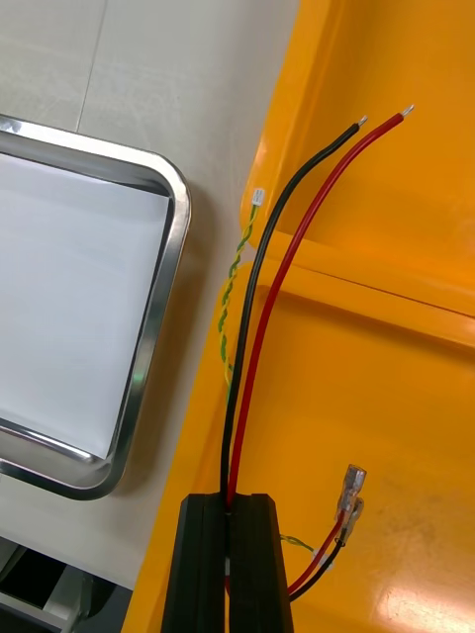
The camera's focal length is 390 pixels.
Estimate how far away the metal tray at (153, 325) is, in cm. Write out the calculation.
Actual size: about 25.7 cm
Edges: (95, 138), (95, 498)
Size in the image = 498 - 138 = 360 px
Depth = focal length * actual size / size in the image = 390 * 25.7 / 360 = 27.8 cm
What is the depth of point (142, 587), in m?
0.249
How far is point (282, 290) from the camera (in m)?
0.219
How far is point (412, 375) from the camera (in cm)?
27.5
